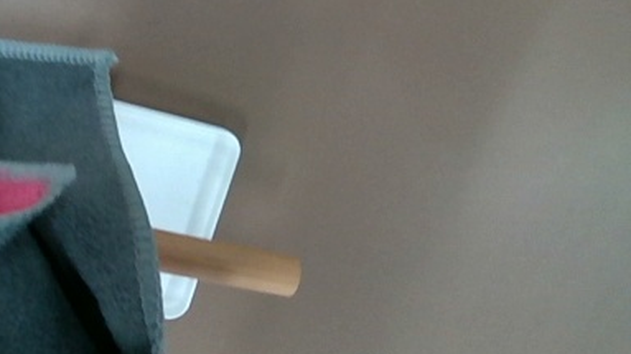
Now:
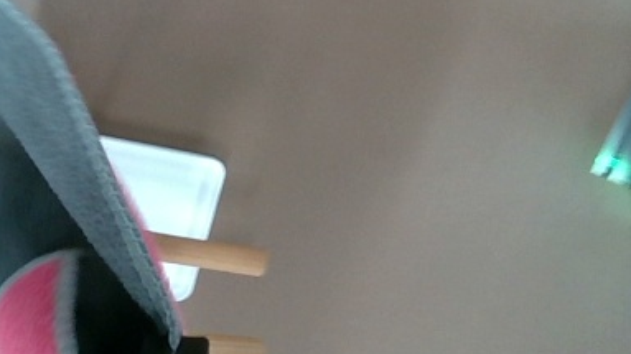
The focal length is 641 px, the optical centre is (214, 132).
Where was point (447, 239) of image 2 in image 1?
[520, 250]
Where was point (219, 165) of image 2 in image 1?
[233, 139]
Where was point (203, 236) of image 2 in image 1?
[208, 233]
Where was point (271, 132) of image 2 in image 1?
[304, 98]
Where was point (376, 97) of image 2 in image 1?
[444, 60]
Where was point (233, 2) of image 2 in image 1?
out of view
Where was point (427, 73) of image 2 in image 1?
[511, 31]
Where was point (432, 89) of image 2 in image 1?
[516, 53]
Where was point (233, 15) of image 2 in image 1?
out of view
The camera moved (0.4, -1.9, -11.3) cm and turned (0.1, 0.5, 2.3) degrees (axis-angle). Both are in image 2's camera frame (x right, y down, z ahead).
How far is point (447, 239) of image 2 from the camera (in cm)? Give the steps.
Same point in image 1: (520, 250)
Lens distortion: small
With the camera's turn undone = (520, 250) rotated by (-0.1, -0.5, -2.3) degrees = (518, 238)
Parallax in x = 518 - 447 = 71 px
Pixels from centre = 518 - 214 = 304 px
Depth = (focal length × move right - pixels from centre × move ahead) / parallax = (641 × 0.4 - 304 × (-11.3)) / 71 = (256.4 - (-3435.2)) / 71 = 3691.6 / 71 = 52.0 cm
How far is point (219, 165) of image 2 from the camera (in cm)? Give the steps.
Same point in image 1: (233, 139)
Lens distortion: small
With the camera's turn undone = (233, 139) rotated by (-0.1, -0.5, -2.3) degrees = (228, 139)
Parallax in y = 139 - 165 = -26 px
Pixels from centre = 139 - 132 = 7 px
Depth = (focal length × move down - pixels from centre × move ahead) / parallax = (641 × (-1.9) - 7 × (-11.3)) / (-26) = (-1217.9 - (-79.1)) / (-26) = -1138.8 / (-26) = 43.8 cm
